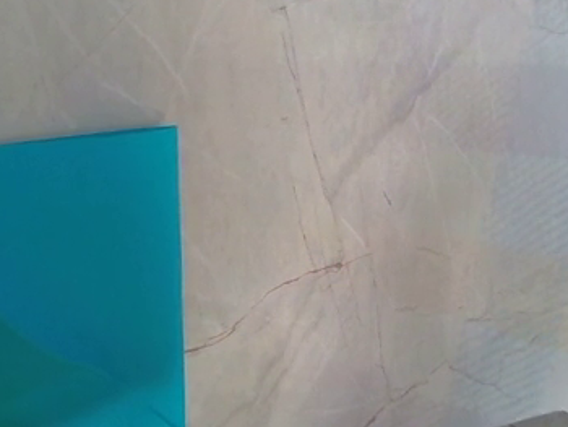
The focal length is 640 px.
> distance from camera to the point at [70, 278]?
Approx. 8.6 cm.
> distance from camera to the point at [99, 422]?
Approx. 9.4 cm.
> distance from camera to the point at [172, 395]?
Approx. 10.7 cm.
> distance from camera to the point at [38, 257]?
Approx. 8.1 cm.
> distance from camera to the point at [370, 257]?
Approx. 15.8 cm.
> distance from camera to the point at [278, 426]?
Approx. 13.8 cm.
